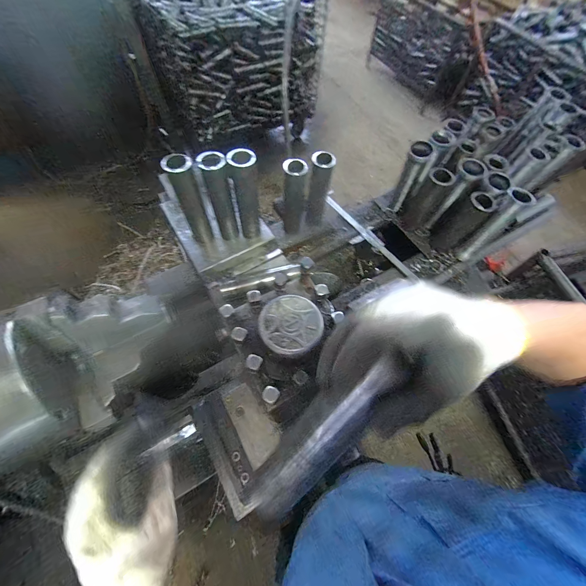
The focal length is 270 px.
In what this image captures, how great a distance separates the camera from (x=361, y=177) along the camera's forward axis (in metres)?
2.050

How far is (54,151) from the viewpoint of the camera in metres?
1.621

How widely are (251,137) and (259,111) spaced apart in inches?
6.90

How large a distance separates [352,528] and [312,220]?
600mm

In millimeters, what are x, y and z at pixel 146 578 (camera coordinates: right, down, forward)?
(-124, 242, 225)

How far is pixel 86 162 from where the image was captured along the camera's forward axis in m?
1.711

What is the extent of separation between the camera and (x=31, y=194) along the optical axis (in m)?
1.677

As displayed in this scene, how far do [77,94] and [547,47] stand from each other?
2802mm

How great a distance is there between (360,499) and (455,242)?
0.604 m

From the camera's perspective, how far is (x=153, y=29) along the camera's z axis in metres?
1.366

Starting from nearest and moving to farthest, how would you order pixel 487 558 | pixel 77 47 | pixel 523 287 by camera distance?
1. pixel 487 558
2. pixel 523 287
3. pixel 77 47

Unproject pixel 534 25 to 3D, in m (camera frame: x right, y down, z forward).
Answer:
(1.494, -1.656, 1.644)

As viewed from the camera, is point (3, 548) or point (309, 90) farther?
point (309, 90)

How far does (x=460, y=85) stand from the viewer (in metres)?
2.095

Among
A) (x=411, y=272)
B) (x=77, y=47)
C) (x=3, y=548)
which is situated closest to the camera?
(x=3, y=548)

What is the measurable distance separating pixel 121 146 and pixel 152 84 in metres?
0.440

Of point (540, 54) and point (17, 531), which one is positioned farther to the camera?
point (540, 54)

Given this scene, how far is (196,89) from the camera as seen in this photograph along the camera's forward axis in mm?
1549

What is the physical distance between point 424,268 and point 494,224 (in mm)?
170

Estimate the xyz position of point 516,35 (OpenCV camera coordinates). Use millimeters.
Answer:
(1450, -1672, 1723)

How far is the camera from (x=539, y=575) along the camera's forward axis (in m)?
0.167

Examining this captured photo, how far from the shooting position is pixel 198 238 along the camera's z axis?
0.579 metres

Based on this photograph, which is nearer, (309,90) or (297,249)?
(297,249)
